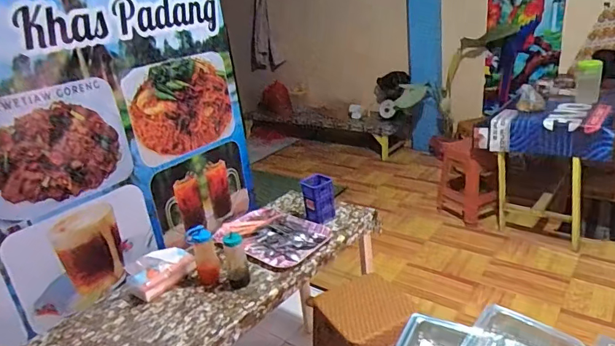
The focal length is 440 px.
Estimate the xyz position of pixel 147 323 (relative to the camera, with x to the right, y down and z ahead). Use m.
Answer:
(-0.471, 0.444, 1.303)

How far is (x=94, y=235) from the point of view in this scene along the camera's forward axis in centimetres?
179.5

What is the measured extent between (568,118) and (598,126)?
155 mm

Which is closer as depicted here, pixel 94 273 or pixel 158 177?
pixel 94 273

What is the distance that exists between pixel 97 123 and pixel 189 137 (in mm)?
470

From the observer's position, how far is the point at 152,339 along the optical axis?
1230 mm

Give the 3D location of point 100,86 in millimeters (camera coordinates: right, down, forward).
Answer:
(-834, -348, 1788)

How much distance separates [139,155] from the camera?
76.26 inches

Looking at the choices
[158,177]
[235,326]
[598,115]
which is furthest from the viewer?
[598,115]

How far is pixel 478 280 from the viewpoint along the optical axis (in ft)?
8.513

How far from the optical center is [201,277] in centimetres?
148.9

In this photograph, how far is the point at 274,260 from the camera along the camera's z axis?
1.553m

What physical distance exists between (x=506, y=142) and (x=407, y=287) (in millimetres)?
1086

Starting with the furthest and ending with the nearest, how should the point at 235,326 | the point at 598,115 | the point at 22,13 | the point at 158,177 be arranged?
1. the point at 598,115
2. the point at 158,177
3. the point at 22,13
4. the point at 235,326

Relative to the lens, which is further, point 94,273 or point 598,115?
point 598,115

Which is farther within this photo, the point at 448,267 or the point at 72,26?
the point at 448,267

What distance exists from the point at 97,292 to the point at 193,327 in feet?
2.511

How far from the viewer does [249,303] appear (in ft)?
4.407

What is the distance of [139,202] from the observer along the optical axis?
1944 mm

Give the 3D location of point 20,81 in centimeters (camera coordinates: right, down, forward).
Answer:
(-105.0, -33.4, 162.0)

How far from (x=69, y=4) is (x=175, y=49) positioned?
0.475m

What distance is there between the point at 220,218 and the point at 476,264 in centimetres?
158.1

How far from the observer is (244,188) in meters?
2.511
